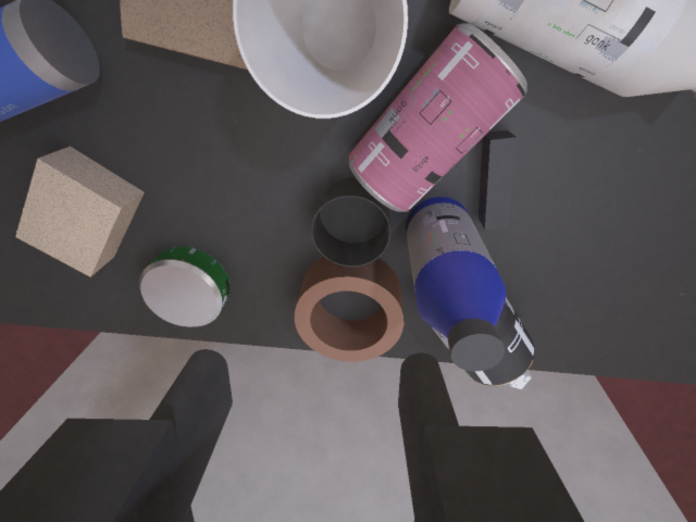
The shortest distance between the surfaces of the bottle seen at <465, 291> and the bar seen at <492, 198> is 8 millimeters.
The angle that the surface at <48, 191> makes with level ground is 0 deg.
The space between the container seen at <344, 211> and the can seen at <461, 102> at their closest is 8 millimeters.
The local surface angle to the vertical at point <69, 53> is 0 deg.
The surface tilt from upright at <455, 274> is 27 deg.
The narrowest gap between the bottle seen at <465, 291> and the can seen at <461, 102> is 16 millimeters.
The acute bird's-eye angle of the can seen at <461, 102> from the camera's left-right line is 51 deg.
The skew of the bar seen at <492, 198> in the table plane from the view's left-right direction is 83 deg.
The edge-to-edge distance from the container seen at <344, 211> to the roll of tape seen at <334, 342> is 9 millimeters.
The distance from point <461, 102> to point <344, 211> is 147 millimeters.
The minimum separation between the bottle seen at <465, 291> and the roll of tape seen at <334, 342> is 33 millimeters.
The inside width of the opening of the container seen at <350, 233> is 65 millimeters.
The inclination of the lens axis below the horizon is 58 deg.
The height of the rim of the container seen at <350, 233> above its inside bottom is 42 millimeters.
